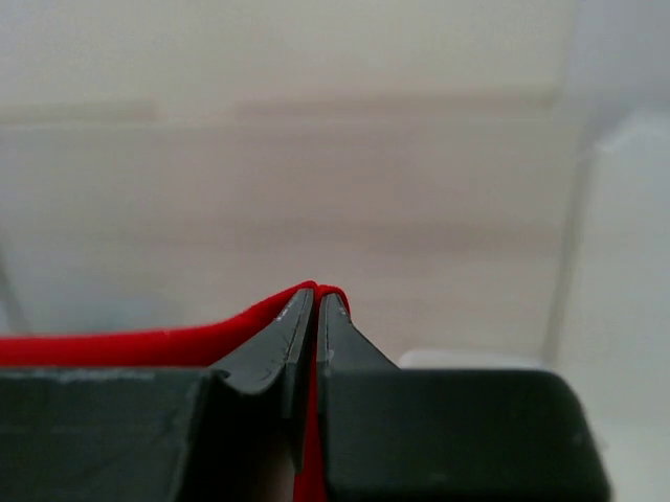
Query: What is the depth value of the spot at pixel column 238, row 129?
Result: About 68 centimetres.
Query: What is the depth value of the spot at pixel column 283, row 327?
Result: About 10 centimetres.
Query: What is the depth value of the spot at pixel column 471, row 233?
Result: About 70 centimetres.
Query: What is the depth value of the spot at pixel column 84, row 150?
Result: About 74 centimetres.
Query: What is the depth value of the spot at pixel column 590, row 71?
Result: About 58 centimetres.
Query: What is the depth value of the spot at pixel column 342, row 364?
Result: About 8 centimetres.
